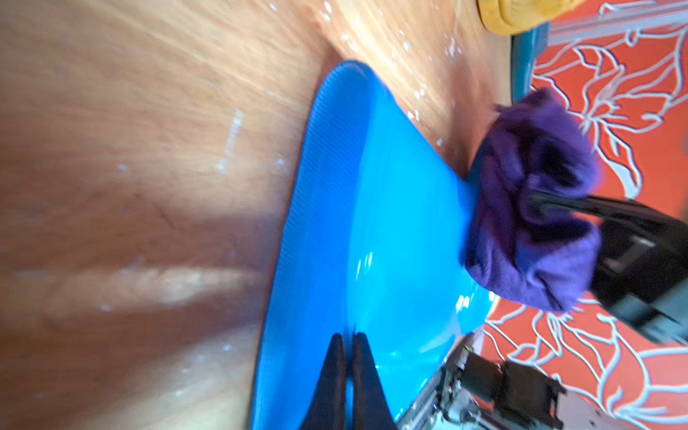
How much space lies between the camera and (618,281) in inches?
6.83

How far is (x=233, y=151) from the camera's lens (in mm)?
86

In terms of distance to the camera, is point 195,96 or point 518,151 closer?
point 195,96

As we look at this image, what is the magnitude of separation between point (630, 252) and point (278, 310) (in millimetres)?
241

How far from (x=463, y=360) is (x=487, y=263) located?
322 millimetres

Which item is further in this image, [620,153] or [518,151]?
[620,153]

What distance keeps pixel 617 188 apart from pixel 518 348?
1.465ft

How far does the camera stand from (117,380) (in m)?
0.074

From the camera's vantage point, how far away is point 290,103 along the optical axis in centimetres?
9.9

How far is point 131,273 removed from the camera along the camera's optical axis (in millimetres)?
71

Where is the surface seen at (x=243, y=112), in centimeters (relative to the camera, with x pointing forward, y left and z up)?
(8.6, 3.6, 3.4)

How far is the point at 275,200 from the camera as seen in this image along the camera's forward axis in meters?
0.102

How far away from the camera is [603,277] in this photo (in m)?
0.181

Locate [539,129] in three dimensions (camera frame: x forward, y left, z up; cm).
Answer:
(18.5, -15.2, 6.2)

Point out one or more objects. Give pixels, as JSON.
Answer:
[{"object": "blue boot", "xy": [372, 223]}]

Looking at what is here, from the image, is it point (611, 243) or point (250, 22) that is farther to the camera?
point (611, 243)

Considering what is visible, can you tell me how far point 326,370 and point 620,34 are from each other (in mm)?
967

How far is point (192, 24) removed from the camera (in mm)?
70
